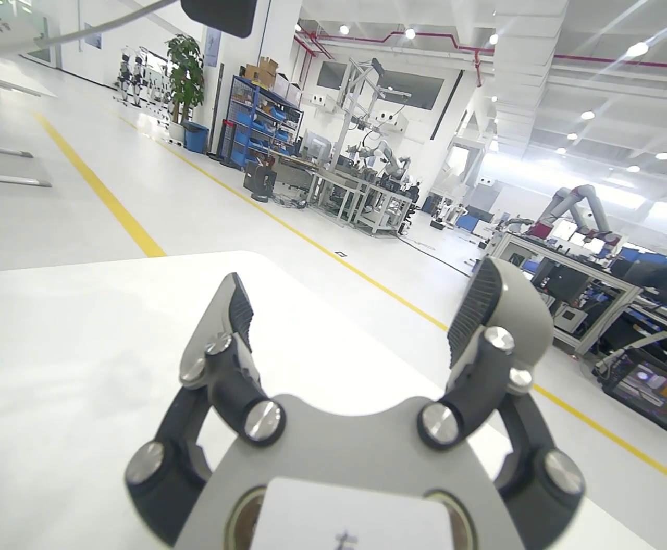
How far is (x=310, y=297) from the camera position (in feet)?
1.65

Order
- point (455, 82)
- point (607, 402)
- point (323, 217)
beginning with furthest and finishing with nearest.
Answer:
point (455, 82) → point (323, 217) → point (607, 402)

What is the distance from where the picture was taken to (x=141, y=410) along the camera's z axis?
8.58 inches

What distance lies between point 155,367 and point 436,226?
7.15m

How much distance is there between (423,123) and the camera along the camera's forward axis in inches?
257.08

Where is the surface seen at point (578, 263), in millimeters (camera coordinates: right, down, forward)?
(2324, 65, 2401)

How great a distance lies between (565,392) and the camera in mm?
1798

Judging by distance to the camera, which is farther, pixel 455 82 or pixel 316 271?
pixel 455 82

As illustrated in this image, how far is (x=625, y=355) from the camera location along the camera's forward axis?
2099 mm

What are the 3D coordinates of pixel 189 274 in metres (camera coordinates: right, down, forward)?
(-0.298, 0.030, 0.421)

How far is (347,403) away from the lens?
1.009ft

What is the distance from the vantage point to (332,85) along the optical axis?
263.88 inches

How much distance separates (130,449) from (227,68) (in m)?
6.01

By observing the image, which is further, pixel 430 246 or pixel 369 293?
pixel 430 246

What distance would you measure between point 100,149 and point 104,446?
4106 millimetres

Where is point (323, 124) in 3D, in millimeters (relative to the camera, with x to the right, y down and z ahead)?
(-885, -3876, 6720)

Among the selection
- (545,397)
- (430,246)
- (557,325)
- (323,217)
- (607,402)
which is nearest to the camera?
(545,397)

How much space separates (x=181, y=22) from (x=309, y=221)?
6.53m

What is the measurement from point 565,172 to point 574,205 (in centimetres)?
456.7

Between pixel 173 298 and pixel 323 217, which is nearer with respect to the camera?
pixel 173 298

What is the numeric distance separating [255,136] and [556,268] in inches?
219.21

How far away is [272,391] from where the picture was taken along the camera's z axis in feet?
0.92

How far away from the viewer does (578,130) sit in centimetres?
567.0
